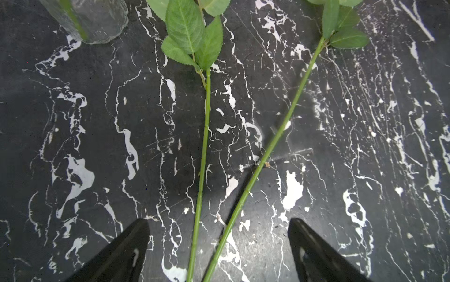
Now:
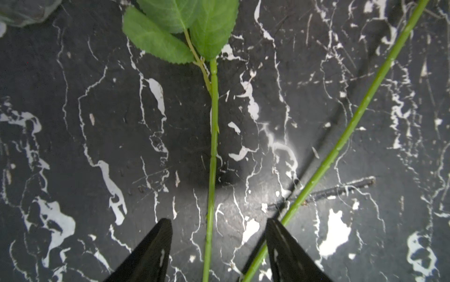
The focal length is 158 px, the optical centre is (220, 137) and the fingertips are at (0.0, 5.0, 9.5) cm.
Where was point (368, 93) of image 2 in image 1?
[296, 95]
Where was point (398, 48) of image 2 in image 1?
[308, 72]
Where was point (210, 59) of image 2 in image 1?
[206, 68]
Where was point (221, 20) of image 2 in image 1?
[213, 48]
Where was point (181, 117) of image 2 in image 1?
[186, 103]
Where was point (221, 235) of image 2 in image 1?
[210, 190]
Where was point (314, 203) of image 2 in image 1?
[275, 165]
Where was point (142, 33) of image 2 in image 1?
[172, 48]
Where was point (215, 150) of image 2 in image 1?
[207, 124]
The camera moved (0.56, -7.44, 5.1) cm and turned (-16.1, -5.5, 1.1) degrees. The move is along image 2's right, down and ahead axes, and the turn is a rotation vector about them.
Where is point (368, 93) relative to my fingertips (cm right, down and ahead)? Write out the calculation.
Match in image 1: (296, 95)
Lens distortion: small
Corrected for the turn = (296, 95) rotated by (16.1, 5.5, -1.1) degrees = (326, 36)
Parallax in y = 36 - 93 = -57 px
Pixels from centre = 36 - 137 = -101 px
Depth = (focal length × move down - pixels from centre × move ahead) / parallax = (158 × (-7.44) - (-101) × 5.1) / (-57) = (-1175.52 - (-515.1)) / (-57) = -660.42 / (-57) = 11.6 cm
Right of the camera ≈ 11.0 cm
Down from the camera ≈ -3.1 cm
From the fingertips = (right, down, depth) - fingertips = (11.0, -3.1, 11.6) - (0.0, 5.0, 9.5) = (11.0, -8.1, 2.1) cm
Is that point where the fingertips would close? no
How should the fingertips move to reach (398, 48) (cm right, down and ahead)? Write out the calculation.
Match in image 1: (308, 72)
Lens distortion: small
Corrected for the turn = (308, 72) rotated by (16.1, 5.5, -1.1) degrees = (347, 2)
Parallax in x = 347 - 398 = -51 px
Pixels from centre = 347 - 220 = 127 px
Depth = (focal length × move right - pixels from centre × move ahead) / parallax = (158 × 0.56 - 127 × 5.1) / (-51) = (88.48 - 647.7) / (-51) = -559.22 / (-51) = 11.0 cm
Right of the camera ≈ 12.5 cm
Down from the camera ≈ -5.8 cm
From the fingertips = (right, down, depth) - fingertips = (12.5, -5.8, 11.0) - (0.0, 5.0, 9.5) = (12.5, -10.8, 1.5) cm
Is that point where the fingertips would close? no
